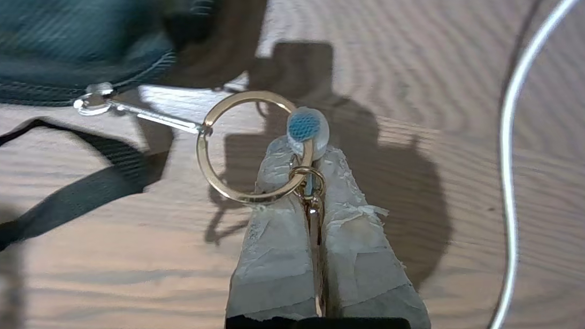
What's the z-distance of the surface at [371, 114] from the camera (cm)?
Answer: 28.0 cm
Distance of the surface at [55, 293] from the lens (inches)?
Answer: 11.2 in
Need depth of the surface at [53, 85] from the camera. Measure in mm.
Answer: 231 mm
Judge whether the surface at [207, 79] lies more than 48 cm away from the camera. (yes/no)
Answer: no
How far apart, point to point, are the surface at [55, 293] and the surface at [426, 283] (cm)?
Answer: 34.5 cm
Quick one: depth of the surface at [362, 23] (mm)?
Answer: 256 mm
